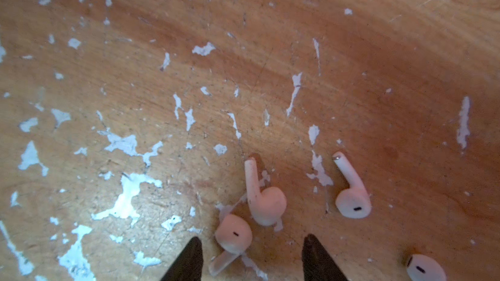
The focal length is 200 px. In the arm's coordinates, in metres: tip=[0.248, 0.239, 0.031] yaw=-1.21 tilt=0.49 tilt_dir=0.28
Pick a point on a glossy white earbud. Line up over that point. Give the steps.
Glossy white earbud: pixel (233, 234)
Spot straight below the gripper: (250, 236)
Offset right in the picture: about -0.009 m
Offset up in the picture: about 0.002 m
Picture right, in the arm's axes = (cos(yaw), sin(yaw)) = (cos(-1.21), sin(-1.21)) = (0.353, -0.936)
Picture up, in the arm's axes = (-sin(yaw), cos(yaw)) = (0.936, 0.353)
Move = offset right * picture right + offset up * picture up = -0.009 * (0.353, -0.936) + 0.002 * (0.936, 0.353) = (-0.001, 0.009) m
Goal = tip + move = (0.248, 0.239) + (-0.001, 0.009) = (0.247, 0.248) m
Distance to move = sqrt((-0.001)^2 + 0.009^2) = 0.009 m
Lined up to begin with (within 0.02 m)? 0.009 < 0.02, so yes
